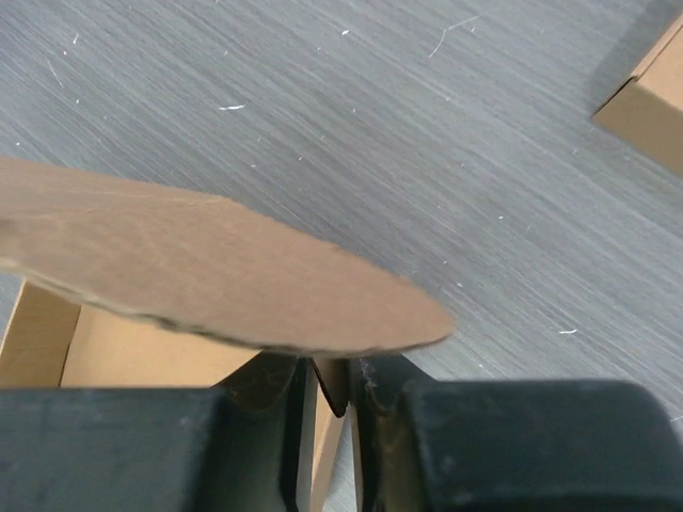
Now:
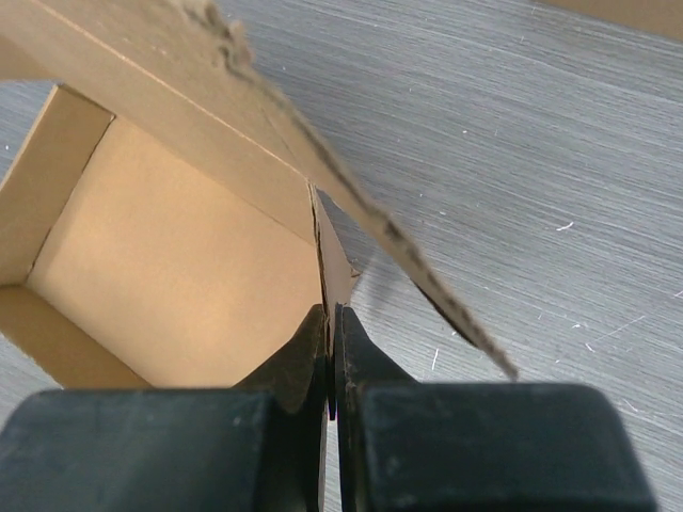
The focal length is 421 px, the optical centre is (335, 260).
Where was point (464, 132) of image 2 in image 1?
[500, 218]
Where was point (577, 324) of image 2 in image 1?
hidden
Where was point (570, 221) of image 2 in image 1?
[574, 328]
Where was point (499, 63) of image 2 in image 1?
[549, 166]
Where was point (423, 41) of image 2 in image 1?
[486, 125]
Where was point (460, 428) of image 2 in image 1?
on the gripper
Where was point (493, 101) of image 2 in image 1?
[534, 199]
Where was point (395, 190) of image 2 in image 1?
[423, 250]
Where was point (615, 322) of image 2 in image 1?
hidden
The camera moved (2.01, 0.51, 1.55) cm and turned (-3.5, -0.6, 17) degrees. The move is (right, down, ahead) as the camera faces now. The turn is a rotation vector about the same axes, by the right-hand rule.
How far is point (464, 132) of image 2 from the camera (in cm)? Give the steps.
In image 1: (500, 218)
Lens distortion: small
With the camera's turn undone = (500, 218) rotated by (3.5, 0.6, -17) degrees = (483, 144)
Disparity in x = 483 - 464 = 19 px
Pixels from centre = 483 - 335 = 148 px
Depth = (focal length * move right - pixels from centre * move ahead) / disparity = (421 * 2.01 - 148 * 1.55) / 19 = (846.21 - 229.4) / 19 = 616.81 / 19 = 32.5 cm
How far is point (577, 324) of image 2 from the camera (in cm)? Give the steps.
In image 1: hidden, so can't triangulate
Depth by eye: about 30.2 cm
